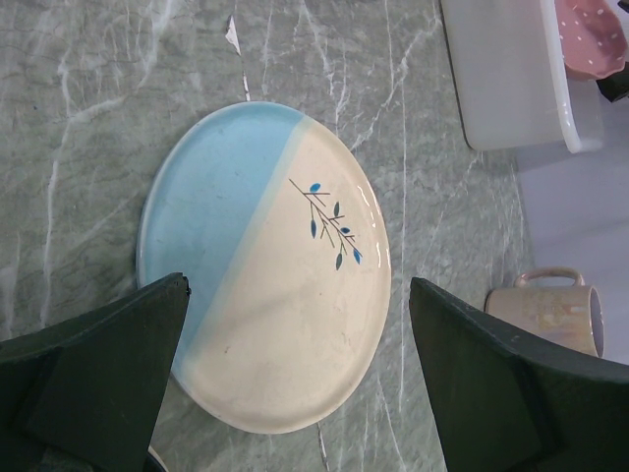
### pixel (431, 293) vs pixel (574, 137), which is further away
pixel (574, 137)

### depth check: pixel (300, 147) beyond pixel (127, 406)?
Yes

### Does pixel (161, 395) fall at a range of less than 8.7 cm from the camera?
No

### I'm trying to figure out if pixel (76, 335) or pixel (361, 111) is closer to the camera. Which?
pixel (76, 335)

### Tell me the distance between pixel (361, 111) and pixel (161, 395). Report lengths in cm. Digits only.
29.4

